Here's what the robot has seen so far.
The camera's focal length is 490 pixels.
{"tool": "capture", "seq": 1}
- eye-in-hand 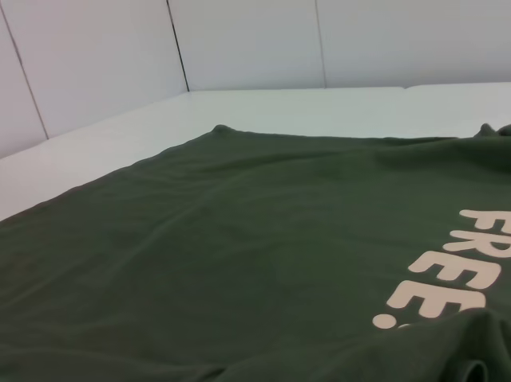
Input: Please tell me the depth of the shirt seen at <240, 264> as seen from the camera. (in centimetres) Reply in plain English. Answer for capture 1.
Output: Around 39.1 cm.
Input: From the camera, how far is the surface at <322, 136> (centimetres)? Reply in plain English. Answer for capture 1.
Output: Approximately 66.2 cm.
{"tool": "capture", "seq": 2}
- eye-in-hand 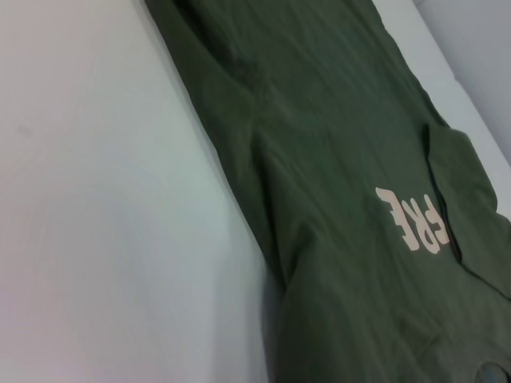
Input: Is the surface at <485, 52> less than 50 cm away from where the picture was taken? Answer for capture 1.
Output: nope
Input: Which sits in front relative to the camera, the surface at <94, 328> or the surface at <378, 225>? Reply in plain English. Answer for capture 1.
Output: The nearer one is the surface at <94, 328>.
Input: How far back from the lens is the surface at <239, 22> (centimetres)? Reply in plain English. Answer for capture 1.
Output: About 108.1 cm from the camera.
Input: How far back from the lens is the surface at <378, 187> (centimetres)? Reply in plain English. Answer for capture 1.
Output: 47.1 cm.
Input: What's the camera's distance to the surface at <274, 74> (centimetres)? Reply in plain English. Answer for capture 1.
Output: About 108.3 cm from the camera.
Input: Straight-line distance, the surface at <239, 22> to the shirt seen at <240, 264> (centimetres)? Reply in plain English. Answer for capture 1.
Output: It's about 81.8 cm.
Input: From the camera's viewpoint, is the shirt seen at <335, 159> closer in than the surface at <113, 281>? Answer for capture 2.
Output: nope
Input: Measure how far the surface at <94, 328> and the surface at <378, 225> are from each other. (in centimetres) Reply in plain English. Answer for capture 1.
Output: ~23.6 cm
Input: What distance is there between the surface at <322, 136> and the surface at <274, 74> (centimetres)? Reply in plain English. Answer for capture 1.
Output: Estimated: 46.4 cm.
